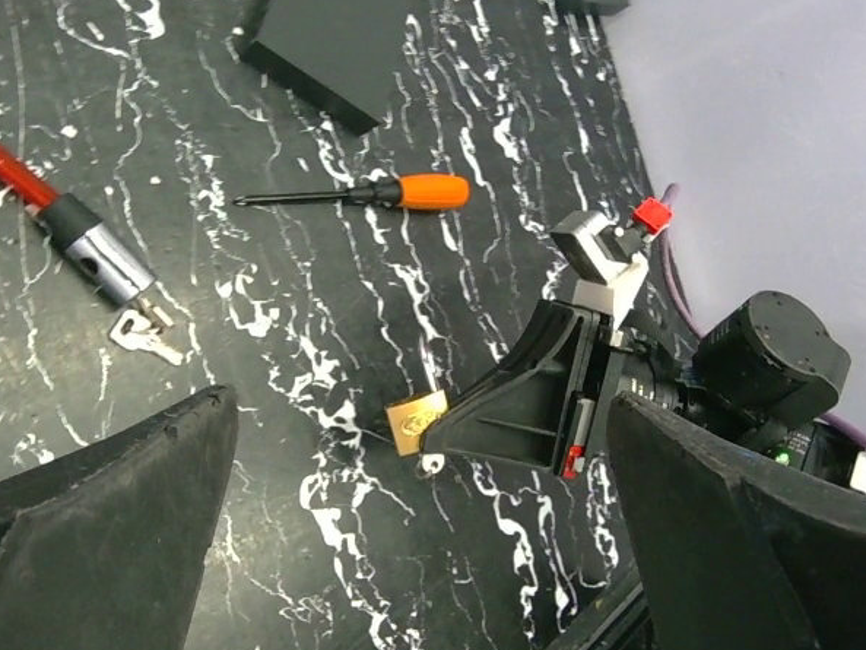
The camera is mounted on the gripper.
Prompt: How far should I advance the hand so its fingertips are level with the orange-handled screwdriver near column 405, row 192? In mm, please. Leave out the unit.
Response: 288

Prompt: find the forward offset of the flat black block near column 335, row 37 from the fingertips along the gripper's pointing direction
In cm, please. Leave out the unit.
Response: 35.0

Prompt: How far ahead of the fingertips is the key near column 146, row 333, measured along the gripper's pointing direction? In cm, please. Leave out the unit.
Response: 13.6

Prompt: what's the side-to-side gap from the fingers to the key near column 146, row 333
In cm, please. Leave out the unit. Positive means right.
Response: -15.3

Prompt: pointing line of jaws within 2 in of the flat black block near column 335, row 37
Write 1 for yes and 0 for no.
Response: 0

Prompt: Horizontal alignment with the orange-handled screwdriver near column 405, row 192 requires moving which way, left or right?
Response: left

